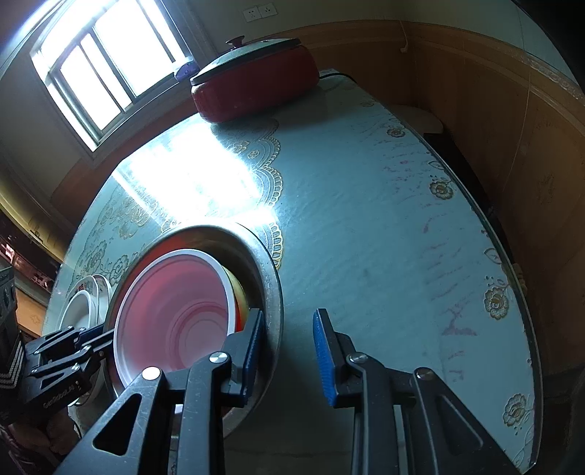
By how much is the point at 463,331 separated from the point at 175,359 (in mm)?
220

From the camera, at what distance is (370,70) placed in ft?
3.018

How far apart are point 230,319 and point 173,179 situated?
14.60 inches

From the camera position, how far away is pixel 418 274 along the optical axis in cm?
15.1

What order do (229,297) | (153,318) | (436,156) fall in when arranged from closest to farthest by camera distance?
(229,297)
(153,318)
(436,156)

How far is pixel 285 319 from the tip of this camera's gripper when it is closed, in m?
0.041

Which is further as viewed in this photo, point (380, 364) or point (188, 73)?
point (188, 73)

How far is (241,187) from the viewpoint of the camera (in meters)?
0.279

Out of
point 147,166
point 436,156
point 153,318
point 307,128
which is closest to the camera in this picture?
point 153,318

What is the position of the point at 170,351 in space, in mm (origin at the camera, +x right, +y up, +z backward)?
(-96, -79, -154)

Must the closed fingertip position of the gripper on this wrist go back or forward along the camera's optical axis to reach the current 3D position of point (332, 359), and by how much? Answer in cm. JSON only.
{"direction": "back", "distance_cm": 5.2}

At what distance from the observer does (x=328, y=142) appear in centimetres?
27.9

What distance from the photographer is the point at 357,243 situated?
183mm

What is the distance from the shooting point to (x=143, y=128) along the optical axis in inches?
44.90

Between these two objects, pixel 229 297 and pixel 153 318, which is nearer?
pixel 229 297

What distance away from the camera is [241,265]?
0.149m

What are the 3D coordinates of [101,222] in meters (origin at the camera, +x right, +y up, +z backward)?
(-0.491, 0.086, -0.437)

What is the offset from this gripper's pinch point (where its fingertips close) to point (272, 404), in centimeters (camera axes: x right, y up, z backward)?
(-1.2, -7.0, -0.6)

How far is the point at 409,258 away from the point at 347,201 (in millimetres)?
84

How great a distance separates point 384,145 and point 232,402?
0.296 metres

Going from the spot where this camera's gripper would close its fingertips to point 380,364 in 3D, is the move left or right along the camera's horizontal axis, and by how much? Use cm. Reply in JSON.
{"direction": "right", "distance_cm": 3.3}

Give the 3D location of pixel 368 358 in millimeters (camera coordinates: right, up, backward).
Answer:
(31, -40, -76)

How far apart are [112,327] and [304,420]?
0.184m

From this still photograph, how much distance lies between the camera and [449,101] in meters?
0.701

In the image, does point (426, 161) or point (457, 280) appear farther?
point (426, 161)

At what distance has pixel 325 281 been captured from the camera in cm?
17.4

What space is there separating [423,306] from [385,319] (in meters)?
0.030
